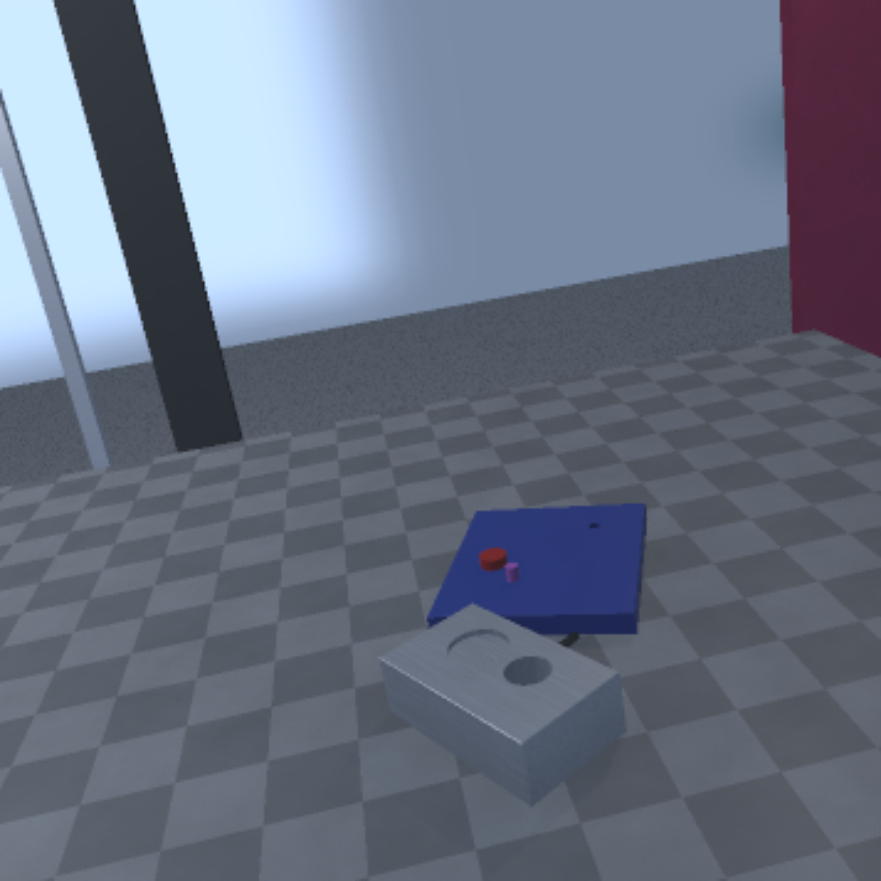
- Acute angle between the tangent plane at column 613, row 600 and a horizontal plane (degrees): 1
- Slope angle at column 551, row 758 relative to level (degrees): 90
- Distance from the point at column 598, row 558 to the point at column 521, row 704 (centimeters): 19.6
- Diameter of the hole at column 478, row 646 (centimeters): 3.6
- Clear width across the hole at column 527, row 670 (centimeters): 2.7
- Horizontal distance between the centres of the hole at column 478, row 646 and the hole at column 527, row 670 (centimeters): 4.0
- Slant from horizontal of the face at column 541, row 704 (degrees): 0
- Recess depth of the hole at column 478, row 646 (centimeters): 0.4
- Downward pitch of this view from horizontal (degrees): 20
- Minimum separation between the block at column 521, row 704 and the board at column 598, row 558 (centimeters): 2.1
